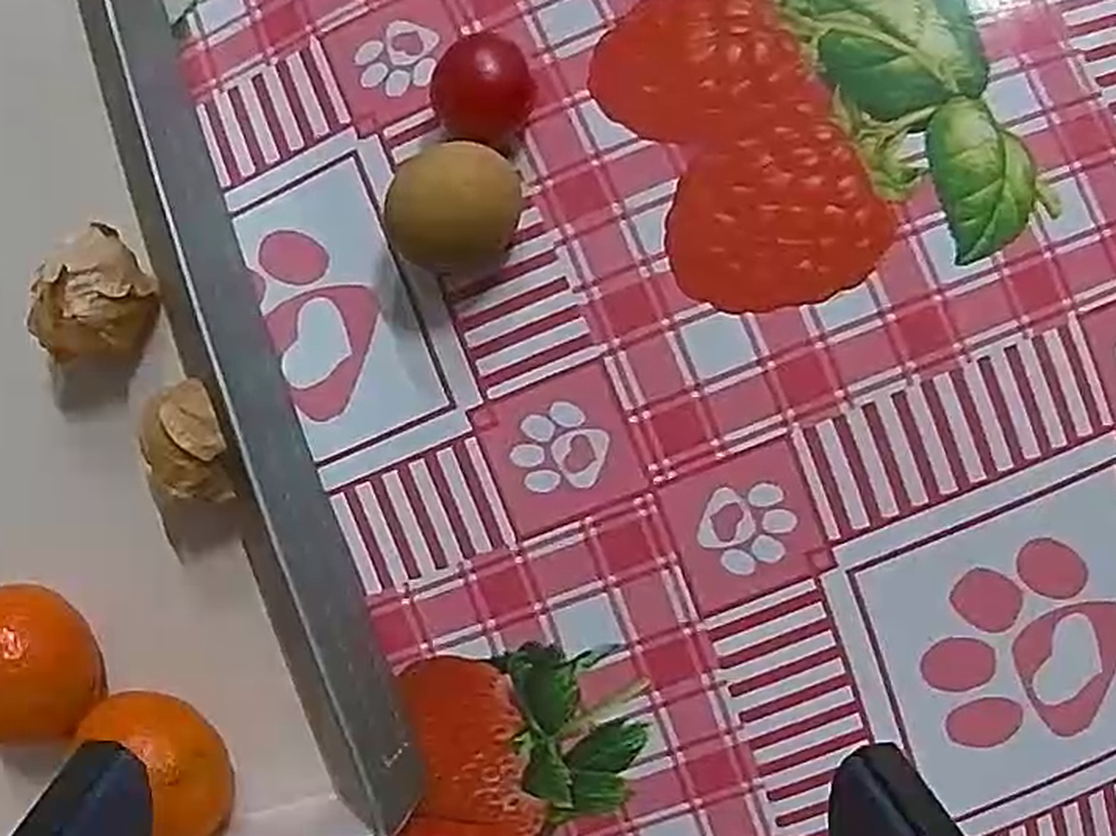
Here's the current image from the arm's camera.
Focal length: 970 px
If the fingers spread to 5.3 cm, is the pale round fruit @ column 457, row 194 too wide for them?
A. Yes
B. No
B.
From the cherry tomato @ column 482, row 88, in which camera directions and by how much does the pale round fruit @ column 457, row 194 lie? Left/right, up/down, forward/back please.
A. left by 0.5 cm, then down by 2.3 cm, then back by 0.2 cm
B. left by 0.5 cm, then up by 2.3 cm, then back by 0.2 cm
A.
